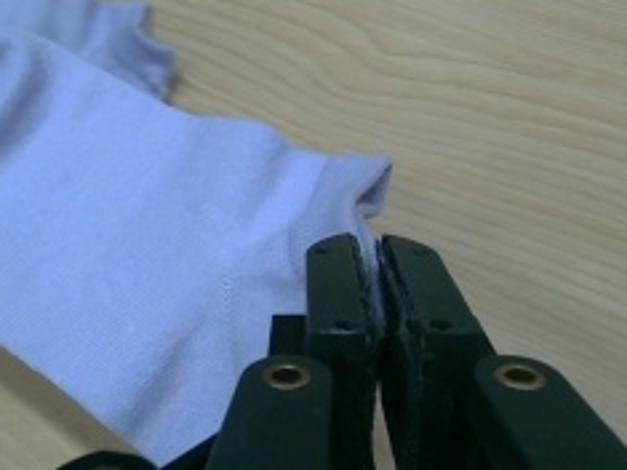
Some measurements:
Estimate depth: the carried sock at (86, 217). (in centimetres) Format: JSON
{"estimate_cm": 16.2}
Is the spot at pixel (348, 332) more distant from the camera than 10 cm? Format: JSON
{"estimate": false}
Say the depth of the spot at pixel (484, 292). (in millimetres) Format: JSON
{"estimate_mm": 170}
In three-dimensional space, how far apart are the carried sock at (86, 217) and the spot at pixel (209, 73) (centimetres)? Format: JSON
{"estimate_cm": 10.4}
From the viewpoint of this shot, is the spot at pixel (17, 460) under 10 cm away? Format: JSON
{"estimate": false}
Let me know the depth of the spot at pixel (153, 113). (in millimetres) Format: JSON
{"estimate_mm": 175}
